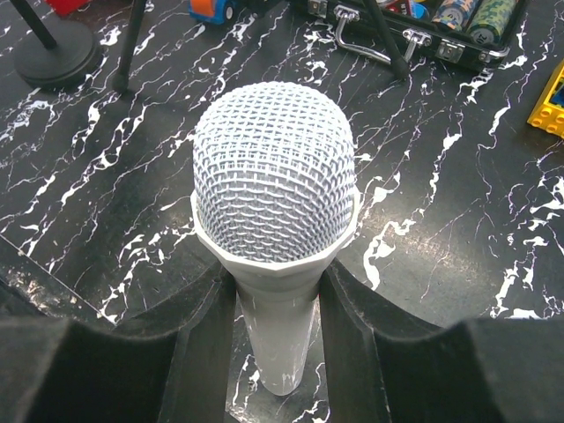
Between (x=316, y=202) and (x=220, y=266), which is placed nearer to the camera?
(x=316, y=202)

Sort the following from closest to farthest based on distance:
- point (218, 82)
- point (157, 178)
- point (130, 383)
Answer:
point (130, 383), point (157, 178), point (218, 82)

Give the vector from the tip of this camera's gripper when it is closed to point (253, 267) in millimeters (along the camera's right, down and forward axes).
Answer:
(-6, -6, -61)

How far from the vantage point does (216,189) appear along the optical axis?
0.083m

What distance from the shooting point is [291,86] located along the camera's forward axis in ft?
0.289

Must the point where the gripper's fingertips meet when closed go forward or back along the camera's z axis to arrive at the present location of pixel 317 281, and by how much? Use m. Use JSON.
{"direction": "back", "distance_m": 0.029}

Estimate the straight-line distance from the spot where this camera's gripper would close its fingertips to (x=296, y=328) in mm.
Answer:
29

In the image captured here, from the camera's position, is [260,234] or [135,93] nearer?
[260,234]

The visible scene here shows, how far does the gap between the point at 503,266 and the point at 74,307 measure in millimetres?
423

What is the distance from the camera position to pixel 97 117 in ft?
1.431

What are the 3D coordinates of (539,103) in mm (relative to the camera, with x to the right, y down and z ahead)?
(288, -125, 383)

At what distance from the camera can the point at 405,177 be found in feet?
1.230

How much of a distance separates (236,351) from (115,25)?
0.494 m

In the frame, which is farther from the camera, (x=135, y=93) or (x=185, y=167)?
(x=135, y=93)

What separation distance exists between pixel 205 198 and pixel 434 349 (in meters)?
0.063

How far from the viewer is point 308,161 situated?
0.260ft

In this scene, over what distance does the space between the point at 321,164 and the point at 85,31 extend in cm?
54.9

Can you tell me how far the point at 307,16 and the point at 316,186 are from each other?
0.494 metres

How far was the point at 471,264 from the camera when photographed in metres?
0.332

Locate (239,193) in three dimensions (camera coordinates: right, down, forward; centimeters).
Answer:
(-1.0, -0.5, 8.1)

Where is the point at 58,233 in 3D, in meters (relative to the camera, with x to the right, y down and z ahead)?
(-0.244, 0.020, 0.373)

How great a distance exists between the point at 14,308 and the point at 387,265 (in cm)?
37.6

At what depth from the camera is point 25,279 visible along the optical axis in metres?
0.358

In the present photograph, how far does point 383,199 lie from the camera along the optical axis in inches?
14.41

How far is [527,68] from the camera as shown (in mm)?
428

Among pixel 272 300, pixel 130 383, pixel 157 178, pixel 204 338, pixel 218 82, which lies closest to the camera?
pixel 130 383

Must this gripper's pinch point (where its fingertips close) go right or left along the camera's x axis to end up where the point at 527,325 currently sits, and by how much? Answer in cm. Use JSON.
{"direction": "right", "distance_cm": 2.5}
